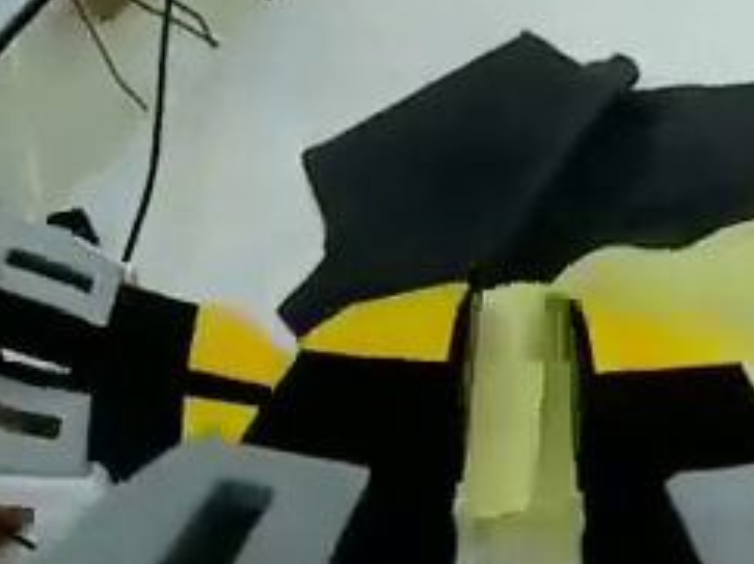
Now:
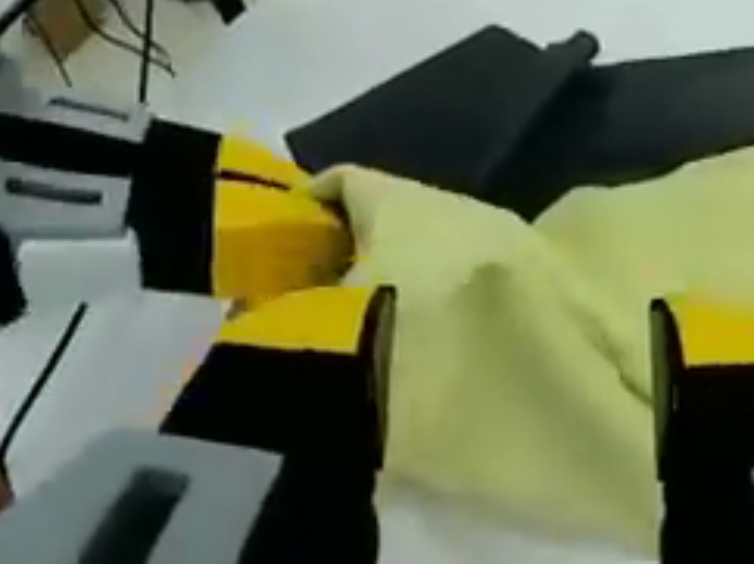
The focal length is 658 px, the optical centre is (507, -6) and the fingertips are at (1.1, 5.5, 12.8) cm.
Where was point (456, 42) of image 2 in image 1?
[491, 49]
